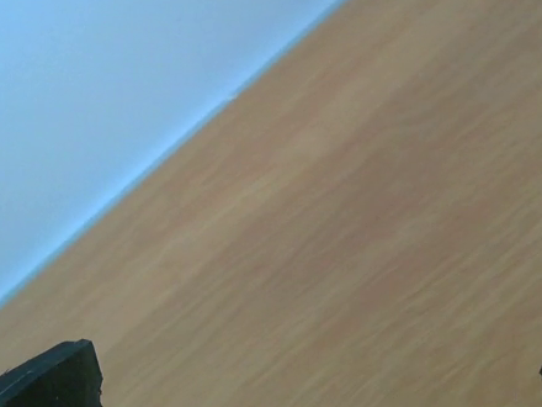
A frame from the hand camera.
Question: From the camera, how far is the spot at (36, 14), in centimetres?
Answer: 41.1 centimetres.

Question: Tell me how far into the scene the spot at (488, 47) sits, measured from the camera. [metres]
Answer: 0.359 metres.

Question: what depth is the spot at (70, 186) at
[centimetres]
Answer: 51.5 centimetres.

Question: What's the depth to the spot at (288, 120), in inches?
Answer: 17.1 inches.

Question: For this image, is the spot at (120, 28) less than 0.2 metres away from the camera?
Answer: No.

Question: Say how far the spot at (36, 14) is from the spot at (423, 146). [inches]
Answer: 13.0 inches.

